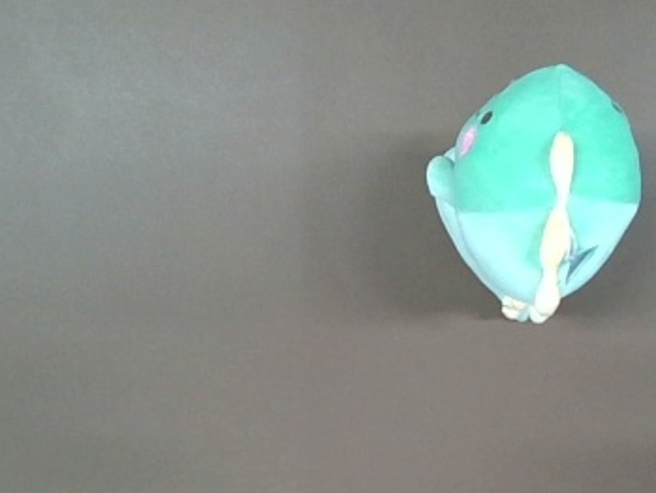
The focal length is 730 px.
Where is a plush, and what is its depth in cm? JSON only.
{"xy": [534, 189], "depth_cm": 36.9}
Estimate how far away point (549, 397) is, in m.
0.576
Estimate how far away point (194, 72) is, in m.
0.532
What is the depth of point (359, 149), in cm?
54.0
